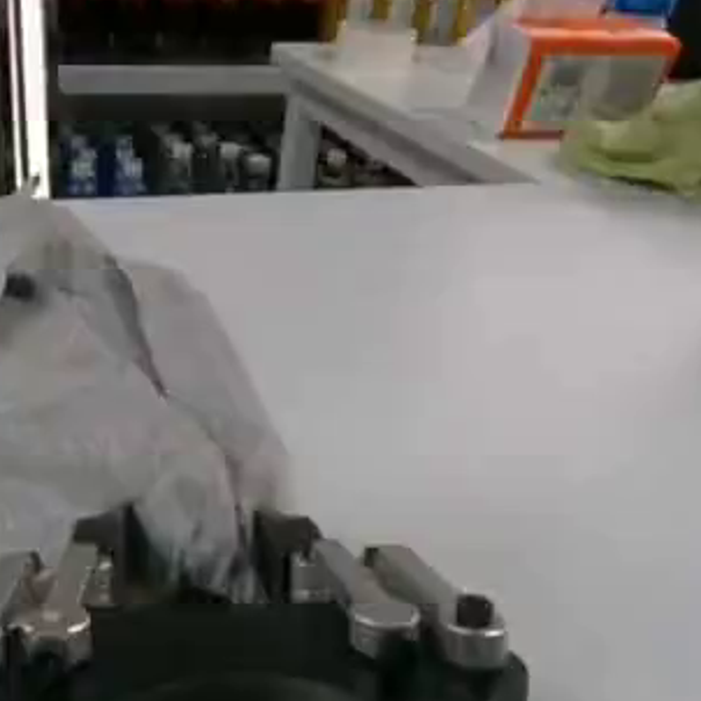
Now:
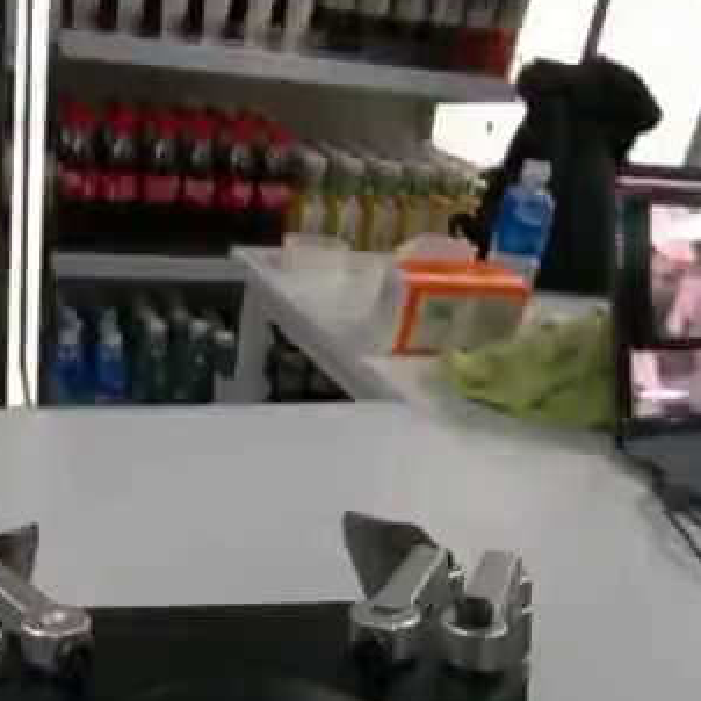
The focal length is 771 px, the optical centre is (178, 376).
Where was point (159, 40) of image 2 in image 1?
out of view
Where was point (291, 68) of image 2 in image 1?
out of view
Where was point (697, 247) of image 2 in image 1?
out of view
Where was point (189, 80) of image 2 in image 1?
out of view
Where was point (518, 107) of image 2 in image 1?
out of view
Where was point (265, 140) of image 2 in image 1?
out of view
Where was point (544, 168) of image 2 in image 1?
out of view
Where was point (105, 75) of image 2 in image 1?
out of view
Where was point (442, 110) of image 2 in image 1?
out of view
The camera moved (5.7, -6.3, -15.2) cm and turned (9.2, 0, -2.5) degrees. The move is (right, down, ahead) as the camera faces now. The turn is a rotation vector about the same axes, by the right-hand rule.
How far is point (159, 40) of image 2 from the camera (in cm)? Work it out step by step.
In image 1: out of view, so can't triangulate
Estimated depth ≈ 125.8 cm
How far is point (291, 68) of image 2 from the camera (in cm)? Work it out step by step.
In image 1: out of view, so can't triangulate
Estimated depth ≈ 132.6 cm
